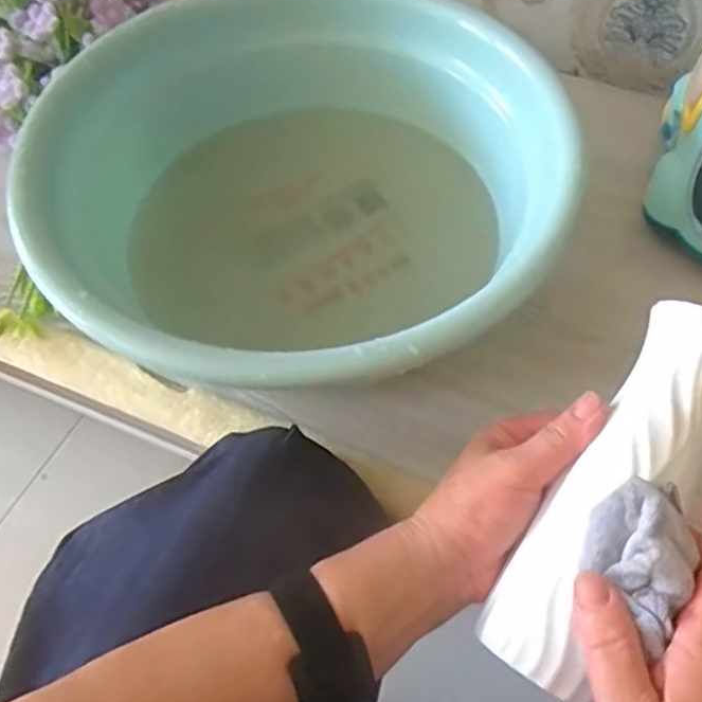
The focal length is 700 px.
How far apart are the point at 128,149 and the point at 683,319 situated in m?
0.40

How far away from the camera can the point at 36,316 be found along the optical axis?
1.812 feet

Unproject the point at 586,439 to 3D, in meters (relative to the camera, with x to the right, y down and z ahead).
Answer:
(0.121, 0.046, 0.357)

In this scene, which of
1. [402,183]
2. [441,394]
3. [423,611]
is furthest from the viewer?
[402,183]

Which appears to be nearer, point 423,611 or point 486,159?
point 423,611

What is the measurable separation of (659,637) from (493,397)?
227 mm

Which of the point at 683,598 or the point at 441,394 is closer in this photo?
the point at 683,598

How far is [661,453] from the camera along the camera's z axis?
33.7 cm

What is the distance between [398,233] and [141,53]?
235 millimetres

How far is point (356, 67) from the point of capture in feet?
1.84

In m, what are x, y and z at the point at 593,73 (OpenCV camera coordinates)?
(0.255, -0.292, 0.707)

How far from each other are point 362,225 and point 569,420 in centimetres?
27.5

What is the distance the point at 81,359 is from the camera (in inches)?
20.82

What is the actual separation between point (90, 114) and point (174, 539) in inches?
11.80

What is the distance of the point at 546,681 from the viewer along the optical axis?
0.32 meters

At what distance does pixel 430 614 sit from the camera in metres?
0.35

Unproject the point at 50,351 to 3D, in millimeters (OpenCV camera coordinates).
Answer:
(-224, -1, 540)

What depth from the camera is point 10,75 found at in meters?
0.56

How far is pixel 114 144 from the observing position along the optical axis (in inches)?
20.08

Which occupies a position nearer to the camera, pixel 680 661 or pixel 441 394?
pixel 680 661

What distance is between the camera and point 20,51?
579mm

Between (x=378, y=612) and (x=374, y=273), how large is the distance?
273mm

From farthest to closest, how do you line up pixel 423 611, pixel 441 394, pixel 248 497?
pixel 441 394
pixel 248 497
pixel 423 611
